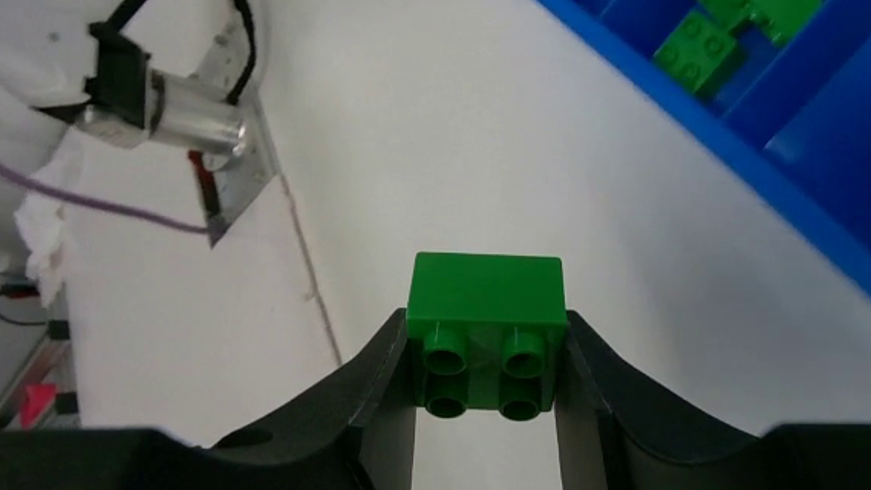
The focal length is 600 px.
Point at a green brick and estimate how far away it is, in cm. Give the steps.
Location: (484, 316)
Edge pixels: (408, 333), (562, 340)
Apparent size = √((562 - 408)² + (340 - 333)²) = 154 px
Real size ≈ 3.1 cm
Depth = focal length × real size / apparent size = 600 × 3.1 / 154 = 12.1 cm
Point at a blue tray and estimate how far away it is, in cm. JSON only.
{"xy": [801, 121], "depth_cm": 27.7}
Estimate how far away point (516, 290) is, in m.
0.123
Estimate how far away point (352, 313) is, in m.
0.469
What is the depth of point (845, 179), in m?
0.265
